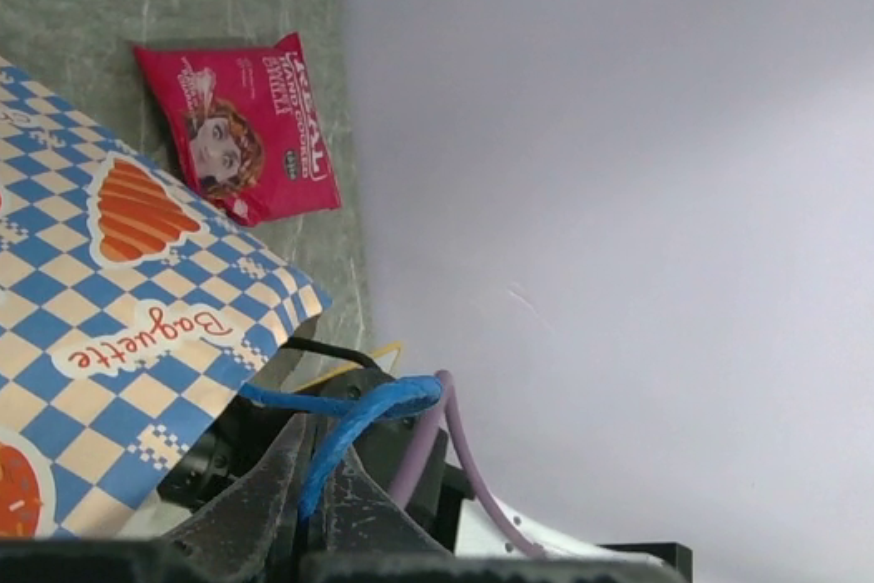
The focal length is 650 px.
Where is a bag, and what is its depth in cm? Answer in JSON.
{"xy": [238, 107], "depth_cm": 61.4}
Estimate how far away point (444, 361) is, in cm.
95.0
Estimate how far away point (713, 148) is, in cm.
73.7
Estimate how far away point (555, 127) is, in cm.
81.3
